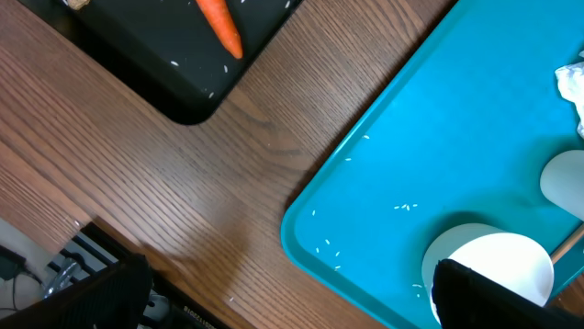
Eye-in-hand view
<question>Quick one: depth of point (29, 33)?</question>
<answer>Around 10.2 inches.</answer>
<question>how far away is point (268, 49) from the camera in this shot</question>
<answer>Around 10.6 inches.</answer>
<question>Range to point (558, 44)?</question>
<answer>Around 10.7 inches.</answer>
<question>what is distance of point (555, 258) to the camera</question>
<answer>Around 12.8 inches.</answer>
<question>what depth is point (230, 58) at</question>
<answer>Around 10.5 inches.</answer>
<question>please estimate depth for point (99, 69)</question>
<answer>Around 10.6 inches.</answer>
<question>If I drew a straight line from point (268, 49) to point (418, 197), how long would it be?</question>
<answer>Around 8.2 inches.</answer>
